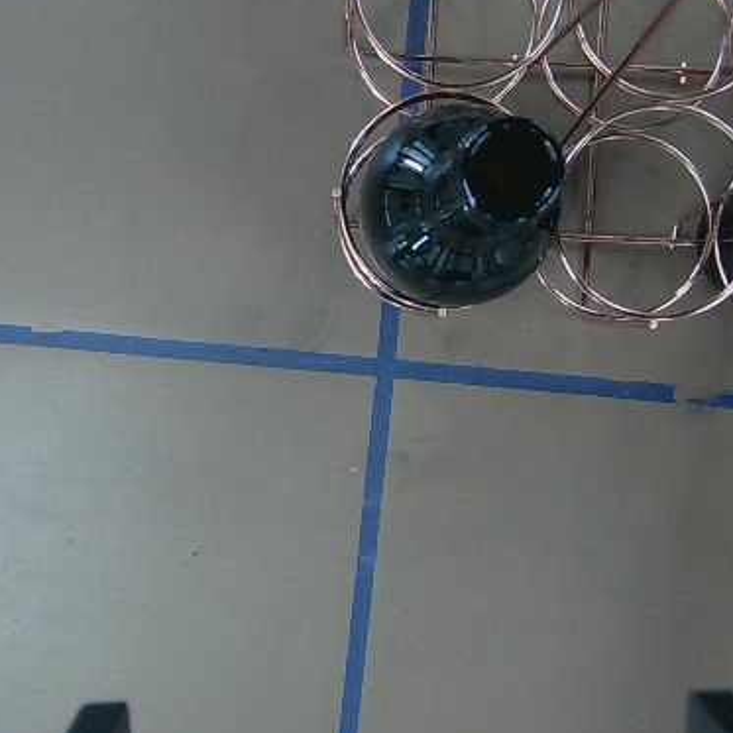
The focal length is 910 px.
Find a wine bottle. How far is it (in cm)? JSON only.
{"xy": [462, 185], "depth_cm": 22.8}
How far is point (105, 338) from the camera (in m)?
0.486
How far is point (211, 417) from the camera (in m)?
0.487
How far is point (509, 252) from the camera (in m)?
0.307
